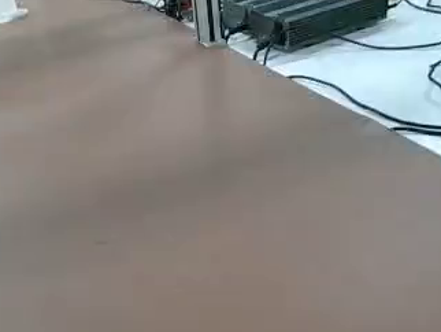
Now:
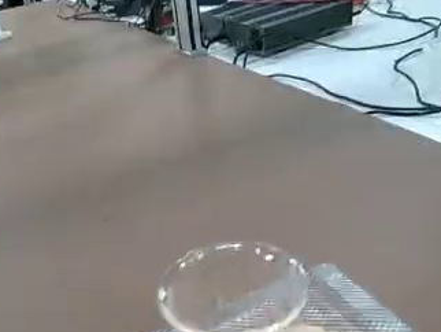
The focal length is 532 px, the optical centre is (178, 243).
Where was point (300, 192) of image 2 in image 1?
[309, 226]
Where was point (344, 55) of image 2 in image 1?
[374, 55]
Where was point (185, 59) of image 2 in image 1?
[203, 52]
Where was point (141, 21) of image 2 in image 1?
[161, 4]
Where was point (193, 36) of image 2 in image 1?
[213, 26]
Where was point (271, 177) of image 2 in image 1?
[280, 204]
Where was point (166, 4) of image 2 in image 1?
out of view
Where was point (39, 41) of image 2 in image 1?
[54, 22]
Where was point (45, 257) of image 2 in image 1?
[24, 286]
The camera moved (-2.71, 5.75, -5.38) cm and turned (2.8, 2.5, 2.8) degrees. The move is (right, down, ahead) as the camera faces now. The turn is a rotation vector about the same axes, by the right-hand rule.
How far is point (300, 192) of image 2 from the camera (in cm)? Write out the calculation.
In image 1: (309, 226)
Lens distortion: small
Without the rotation = (309, 226) rotated by (-2.8, -2.5, -2.8) degrees = (284, 246)
Parallax in y = 246 - 192 = 54 px
Pixels from centre = 246 - 243 = 3 px
Depth = (focal length · move down - pixels from centre · move ahead) / parallax = (532 · 5.75 - 3 · (-5.38)) / 54 = (3059 - (-16.14)) / 54 = 3075.14 / 54 = 56.9 cm
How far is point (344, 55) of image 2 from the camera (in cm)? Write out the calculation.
In image 1: (374, 55)
Lens distortion: small
Without the rotation = (374, 55) rotated by (-2.8, -2.5, -2.8) degrees = (337, 78)
Parallax in y = 78 - 55 = 23 px
Pixels from centre = 78 - 243 = -165 px
Depth = (focal length · move down - pixels from centre · move ahead) / parallax = (532 · 5.75 - (-165) · (-5.38)) / 23 = (3059 - 887.7) / 23 = 2171.3 / 23 = 94.4 cm
